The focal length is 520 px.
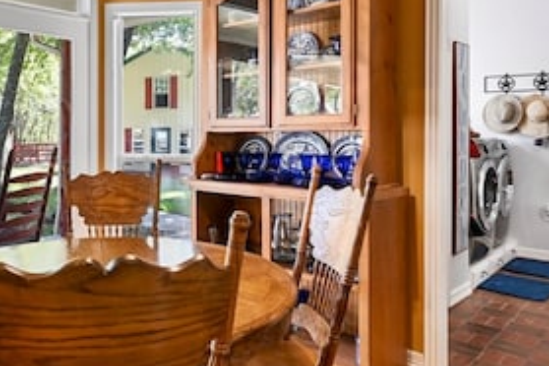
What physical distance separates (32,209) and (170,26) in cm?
159

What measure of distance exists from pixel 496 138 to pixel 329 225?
4108 millimetres

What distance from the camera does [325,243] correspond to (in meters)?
2.09

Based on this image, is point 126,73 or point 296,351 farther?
point 126,73

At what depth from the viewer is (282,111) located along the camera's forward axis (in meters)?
2.92

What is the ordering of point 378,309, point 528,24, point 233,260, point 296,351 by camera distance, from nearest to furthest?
point 233,260
point 296,351
point 378,309
point 528,24

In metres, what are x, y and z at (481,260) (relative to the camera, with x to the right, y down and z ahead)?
(1.64, 0.61, 4.99)

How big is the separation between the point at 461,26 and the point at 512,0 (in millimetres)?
2288

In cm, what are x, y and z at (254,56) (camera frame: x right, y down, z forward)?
(-13, -74, 302)

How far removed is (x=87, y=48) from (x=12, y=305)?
2938 millimetres

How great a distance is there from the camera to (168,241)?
2.28 metres

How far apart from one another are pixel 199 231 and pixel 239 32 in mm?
1217

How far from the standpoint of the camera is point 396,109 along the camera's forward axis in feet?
9.62

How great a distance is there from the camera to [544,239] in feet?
18.7

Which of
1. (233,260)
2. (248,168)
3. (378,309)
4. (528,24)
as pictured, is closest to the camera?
(233,260)

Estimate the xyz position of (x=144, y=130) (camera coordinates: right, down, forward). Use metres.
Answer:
(-0.94, -0.37, 3.61)

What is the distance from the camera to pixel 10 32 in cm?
292

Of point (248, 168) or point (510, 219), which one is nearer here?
point (248, 168)

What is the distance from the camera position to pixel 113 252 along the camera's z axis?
6.42 ft

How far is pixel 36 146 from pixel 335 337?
2.32 meters

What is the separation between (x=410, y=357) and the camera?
306 centimetres

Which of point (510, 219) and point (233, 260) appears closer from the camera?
point (233, 260)

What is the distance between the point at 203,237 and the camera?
3.22 metres
